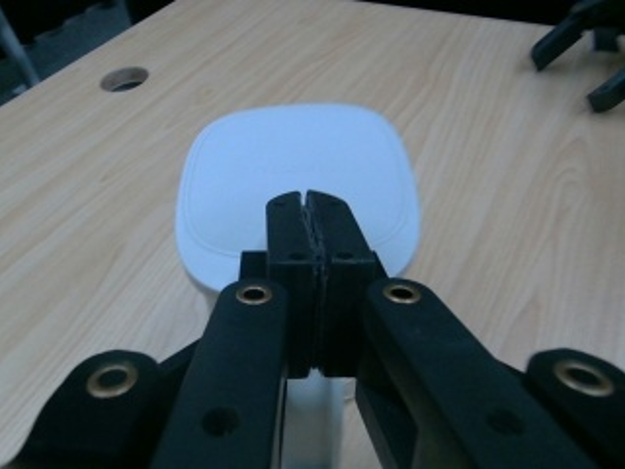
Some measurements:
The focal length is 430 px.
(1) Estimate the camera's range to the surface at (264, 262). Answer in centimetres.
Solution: 9.3
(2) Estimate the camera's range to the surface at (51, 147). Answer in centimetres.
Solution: 34.6
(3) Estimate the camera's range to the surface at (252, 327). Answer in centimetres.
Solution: 6.7
